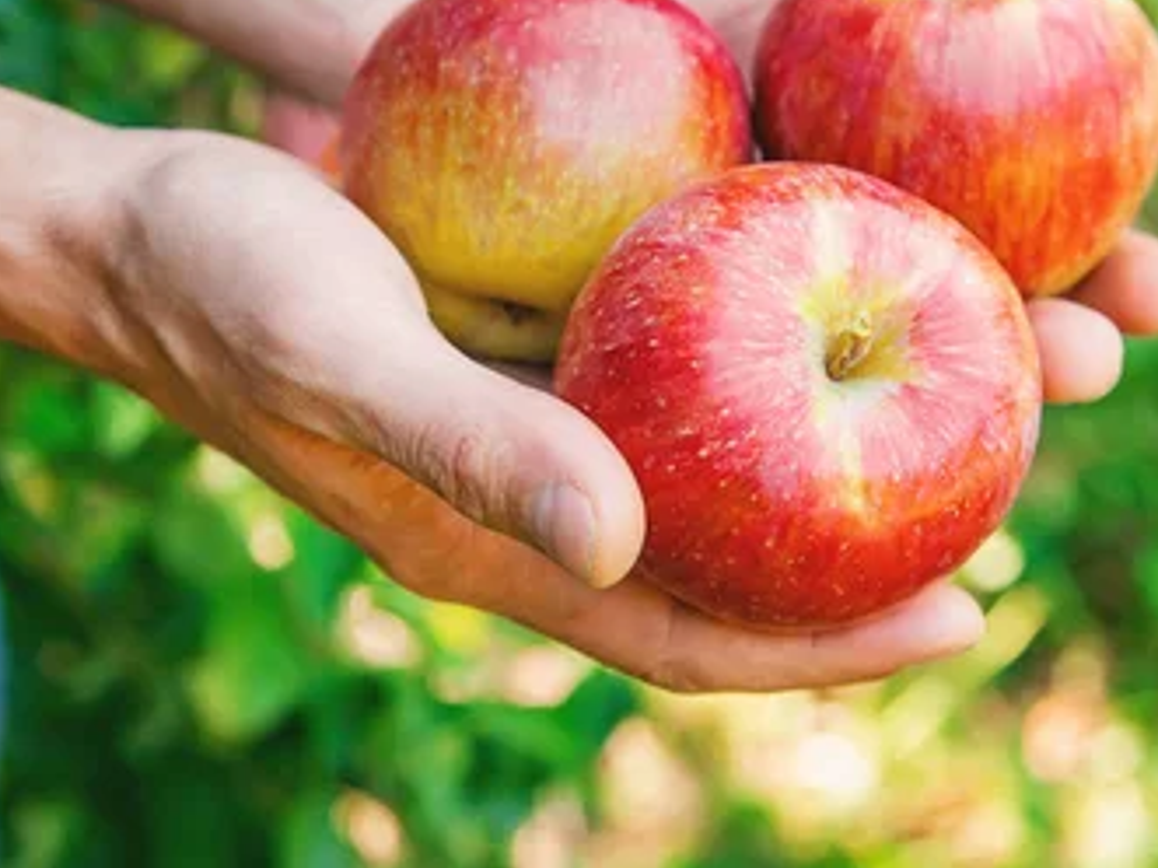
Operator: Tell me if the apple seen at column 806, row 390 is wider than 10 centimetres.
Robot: No.
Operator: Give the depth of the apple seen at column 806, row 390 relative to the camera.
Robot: 57.2 centimetres.
